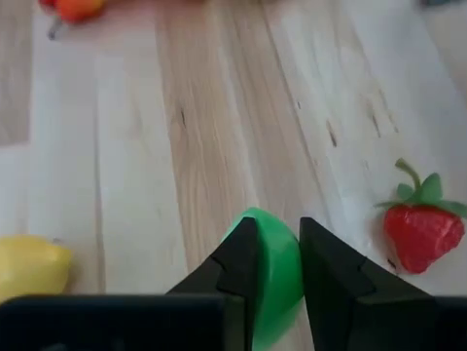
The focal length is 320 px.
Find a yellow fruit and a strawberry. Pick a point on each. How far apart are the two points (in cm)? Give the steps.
Yellow fruit: at (17, 266), depth ≈ 13.6 cm
Strawberry: at (424, 225), depth ≈ 13.6 cm
Offset in the image plane ≈ 17.7 cm
Depth offset = 13.6 - 13.6 = 0.0 cm
Straight-line distance = √(offset in the image plane² + depth offset²) = √(17.7² + 0.0²) = 17.7 cm
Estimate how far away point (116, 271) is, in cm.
16.5
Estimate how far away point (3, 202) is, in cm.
18.2
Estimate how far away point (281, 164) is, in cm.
17.9
